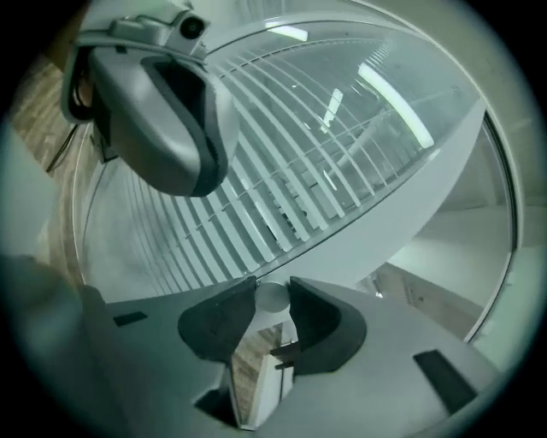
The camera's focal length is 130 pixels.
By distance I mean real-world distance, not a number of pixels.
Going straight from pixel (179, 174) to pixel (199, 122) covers 0.04 metres.
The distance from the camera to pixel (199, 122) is 0.07 metres.
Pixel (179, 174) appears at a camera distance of 0.07 metres.
